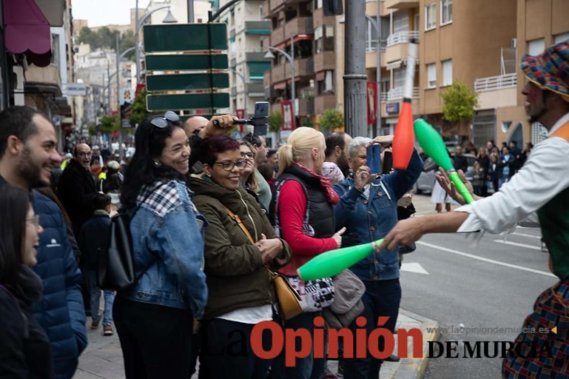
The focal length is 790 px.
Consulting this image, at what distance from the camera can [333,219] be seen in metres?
5.56

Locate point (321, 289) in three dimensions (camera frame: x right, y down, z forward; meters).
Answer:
(0.24, 0.66, 5.22)

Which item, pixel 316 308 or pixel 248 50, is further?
pixel 248 50

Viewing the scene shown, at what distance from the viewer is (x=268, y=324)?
182 inches

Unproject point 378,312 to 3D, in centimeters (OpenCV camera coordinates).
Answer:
(70, 91, 584)

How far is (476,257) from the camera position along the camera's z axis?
14359 millimetres

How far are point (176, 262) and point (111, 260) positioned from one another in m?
0.34

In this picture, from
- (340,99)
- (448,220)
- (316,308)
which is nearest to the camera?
(448,220)

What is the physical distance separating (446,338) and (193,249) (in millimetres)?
4906

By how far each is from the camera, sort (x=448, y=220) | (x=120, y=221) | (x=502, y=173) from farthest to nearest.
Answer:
(x=502, y=173), (x=120, y=221), (x=448, y=220)

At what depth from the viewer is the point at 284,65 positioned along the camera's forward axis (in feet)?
205

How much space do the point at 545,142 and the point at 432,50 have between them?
41.1 metres

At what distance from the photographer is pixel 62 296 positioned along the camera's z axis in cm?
354

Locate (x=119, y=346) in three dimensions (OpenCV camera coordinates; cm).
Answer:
(-162, 154, 776)

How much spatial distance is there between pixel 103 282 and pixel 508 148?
27.4m

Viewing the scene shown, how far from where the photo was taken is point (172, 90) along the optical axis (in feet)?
34.3

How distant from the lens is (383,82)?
168 ft

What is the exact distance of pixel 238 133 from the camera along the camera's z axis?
4581 cm

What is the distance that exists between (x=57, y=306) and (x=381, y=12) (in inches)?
1882

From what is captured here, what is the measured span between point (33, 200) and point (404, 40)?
44321mm

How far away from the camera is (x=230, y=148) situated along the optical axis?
15.7 feet

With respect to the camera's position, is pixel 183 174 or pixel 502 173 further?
pixel 502 173

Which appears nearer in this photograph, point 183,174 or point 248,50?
point 183,174
